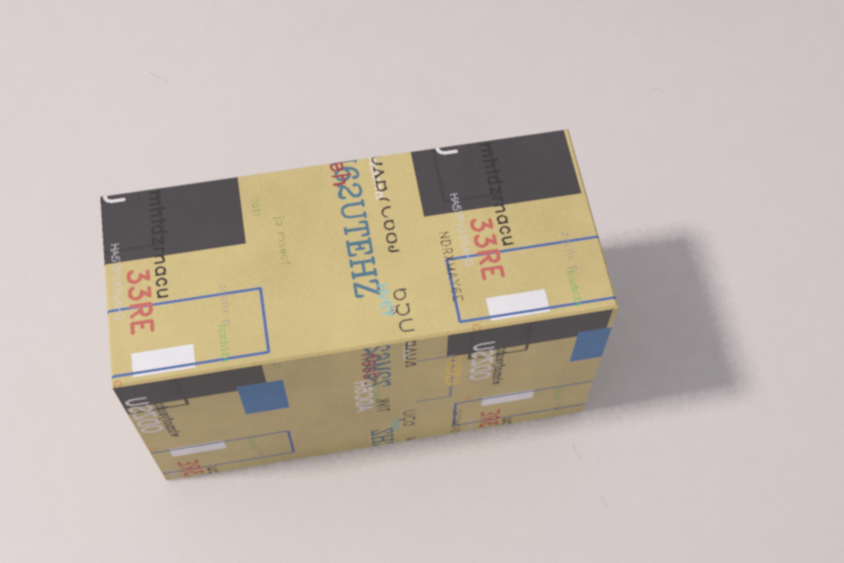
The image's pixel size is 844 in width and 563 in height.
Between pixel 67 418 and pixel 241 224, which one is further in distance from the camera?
pixel 67 418

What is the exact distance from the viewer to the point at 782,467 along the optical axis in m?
0.441

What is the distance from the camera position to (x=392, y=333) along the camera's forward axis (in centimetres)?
36.5

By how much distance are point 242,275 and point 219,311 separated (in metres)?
0.014

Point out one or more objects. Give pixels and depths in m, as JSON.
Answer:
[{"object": "box", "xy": [354, 303], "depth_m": 0.370}]

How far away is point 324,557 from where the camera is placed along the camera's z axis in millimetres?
424

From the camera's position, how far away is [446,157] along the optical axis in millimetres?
395

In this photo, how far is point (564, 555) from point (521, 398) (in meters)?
0.058

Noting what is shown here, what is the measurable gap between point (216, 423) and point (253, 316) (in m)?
0.049

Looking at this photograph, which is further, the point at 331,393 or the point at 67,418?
the point at 67,418

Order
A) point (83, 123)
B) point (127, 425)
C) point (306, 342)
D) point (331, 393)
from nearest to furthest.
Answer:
point (306, 342), point (331, 393), point (127, 425), point (83, 123)

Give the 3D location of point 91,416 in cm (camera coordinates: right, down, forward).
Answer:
(-12.4, 5.1, 44.8)

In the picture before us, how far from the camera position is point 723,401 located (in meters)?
0.452

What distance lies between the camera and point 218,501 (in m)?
0.433

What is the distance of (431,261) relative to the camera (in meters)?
0.377

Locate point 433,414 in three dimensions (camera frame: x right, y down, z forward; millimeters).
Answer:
(4, 47, 425)

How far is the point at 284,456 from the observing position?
436 millimetres

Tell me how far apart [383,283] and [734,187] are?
0.630 ft
